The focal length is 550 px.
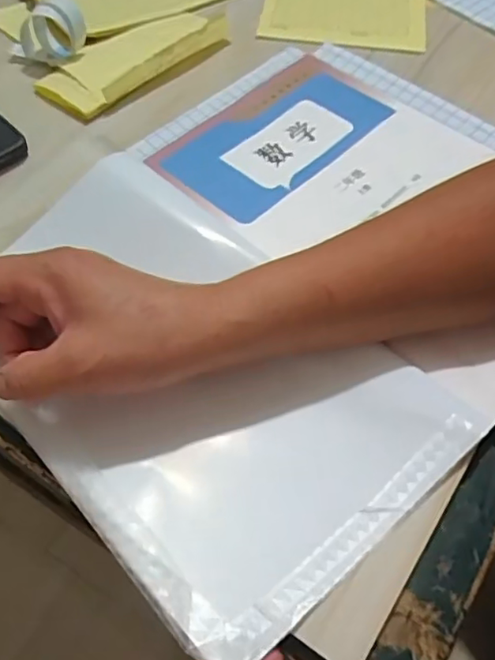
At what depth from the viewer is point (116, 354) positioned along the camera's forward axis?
230 millimetres

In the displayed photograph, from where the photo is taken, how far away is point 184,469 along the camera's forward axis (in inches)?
10.11

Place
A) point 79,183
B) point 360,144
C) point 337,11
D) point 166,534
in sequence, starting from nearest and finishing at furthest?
point 166,534 → point 79,183 → point 360,144 → point 337,11

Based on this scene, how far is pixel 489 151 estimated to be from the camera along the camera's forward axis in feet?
1.364

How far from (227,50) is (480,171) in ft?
0.830

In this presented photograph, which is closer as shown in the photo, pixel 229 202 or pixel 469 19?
pixel 229 202

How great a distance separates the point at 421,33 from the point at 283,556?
0.430m

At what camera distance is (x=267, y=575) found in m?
0.233

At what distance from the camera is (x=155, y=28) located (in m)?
0.480

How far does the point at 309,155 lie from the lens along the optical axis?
1.290ft

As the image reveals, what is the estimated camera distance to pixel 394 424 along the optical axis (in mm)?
280

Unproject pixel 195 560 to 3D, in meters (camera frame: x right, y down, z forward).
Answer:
(-0.023, 0.102, 0.232)

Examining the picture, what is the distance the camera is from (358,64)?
0.459 m

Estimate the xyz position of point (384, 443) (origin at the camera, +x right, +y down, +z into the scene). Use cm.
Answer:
(6.4, 5.6, 27.4)

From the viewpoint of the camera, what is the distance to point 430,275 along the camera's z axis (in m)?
0.276

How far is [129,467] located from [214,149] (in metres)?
0.228

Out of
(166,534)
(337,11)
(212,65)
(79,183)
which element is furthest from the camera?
(337,11)

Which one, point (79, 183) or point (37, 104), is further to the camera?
point (37, 104)

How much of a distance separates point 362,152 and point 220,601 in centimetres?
29.8

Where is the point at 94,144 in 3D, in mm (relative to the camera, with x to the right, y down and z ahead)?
(-99, -116, 357)

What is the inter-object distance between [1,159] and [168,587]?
0.294 m

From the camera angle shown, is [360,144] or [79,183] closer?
[79,183]

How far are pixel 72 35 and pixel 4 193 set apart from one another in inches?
5.97
